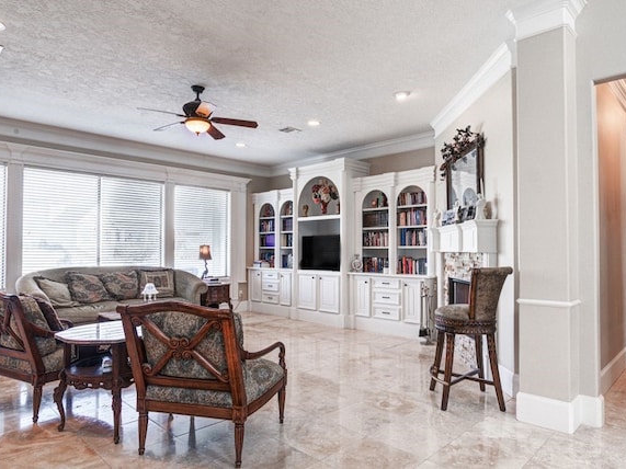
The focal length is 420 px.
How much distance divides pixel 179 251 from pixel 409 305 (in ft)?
13.4

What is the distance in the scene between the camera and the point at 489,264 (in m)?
3.73

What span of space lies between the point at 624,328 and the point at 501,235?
5.80ft

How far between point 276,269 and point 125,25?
522 cm

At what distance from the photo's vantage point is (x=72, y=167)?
621cm

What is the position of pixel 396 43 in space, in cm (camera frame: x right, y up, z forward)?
(68, 156, 341)

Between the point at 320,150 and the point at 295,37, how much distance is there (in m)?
3.94

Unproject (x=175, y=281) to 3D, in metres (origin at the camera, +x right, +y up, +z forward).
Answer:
(-2.18, -0.74, 6.71)

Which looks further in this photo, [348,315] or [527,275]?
[348,315]

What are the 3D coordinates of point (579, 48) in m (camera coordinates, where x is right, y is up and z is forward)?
(1.86, 1.30, 2.88)

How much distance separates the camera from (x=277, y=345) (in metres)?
2.84

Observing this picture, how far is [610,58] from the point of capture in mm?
2766

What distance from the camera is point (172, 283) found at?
6.62 metres

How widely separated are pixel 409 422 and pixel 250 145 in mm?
5090

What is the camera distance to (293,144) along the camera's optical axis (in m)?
6.77

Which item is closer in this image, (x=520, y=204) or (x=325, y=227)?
(x=520, y=204)

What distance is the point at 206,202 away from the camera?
785cm

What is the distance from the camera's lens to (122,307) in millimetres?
2416

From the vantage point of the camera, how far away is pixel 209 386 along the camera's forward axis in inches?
94.3

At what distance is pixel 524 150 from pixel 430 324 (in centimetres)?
316

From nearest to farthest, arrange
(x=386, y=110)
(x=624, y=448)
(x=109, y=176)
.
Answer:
1. (x=624, y=448)
2. (x=386, y=110)
3. (x=109, y=176)

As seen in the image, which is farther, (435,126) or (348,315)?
(348,315)

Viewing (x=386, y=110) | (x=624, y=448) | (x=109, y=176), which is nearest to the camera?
(x=624, y=448)
